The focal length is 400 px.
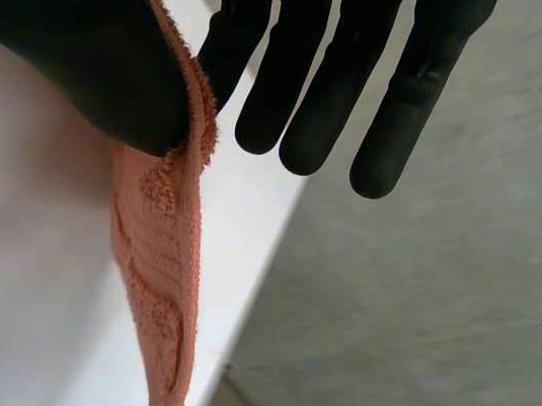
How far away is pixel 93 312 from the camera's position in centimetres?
33.6

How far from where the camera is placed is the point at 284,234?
94.9 centimetres

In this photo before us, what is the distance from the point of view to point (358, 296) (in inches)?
38.67

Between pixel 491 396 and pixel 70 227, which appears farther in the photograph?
pixel 491 396

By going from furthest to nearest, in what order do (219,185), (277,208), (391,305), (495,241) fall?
1. (391,305)
2. (495,241)
3. (277,208)
4. (219,185)

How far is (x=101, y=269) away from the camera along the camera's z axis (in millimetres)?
355

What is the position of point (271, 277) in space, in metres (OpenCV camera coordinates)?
(-0.001, 0.192, 1.039)

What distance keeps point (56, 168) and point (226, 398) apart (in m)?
1.273

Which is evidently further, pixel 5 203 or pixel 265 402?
pixel 265 402

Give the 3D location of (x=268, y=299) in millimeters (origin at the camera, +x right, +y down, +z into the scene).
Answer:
(-7, 258, 1086)

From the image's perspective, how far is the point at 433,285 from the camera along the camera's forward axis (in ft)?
2.946

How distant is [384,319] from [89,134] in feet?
2.747

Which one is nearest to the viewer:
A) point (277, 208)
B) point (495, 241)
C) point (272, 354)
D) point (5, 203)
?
point (5, 203)

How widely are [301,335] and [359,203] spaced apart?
18.73 inches

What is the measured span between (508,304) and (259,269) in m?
0.614

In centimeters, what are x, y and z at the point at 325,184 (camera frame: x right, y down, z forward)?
(11.3, -3.9, 84.0)

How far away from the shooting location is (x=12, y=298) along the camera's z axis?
28.7cm

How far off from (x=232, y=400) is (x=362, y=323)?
0.665 m

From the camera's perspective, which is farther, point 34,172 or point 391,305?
point 391,305

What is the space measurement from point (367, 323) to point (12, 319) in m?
0.881

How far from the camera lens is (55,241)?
0.328 meters

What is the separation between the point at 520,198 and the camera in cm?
73.7

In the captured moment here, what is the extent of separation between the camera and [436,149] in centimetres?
73.3
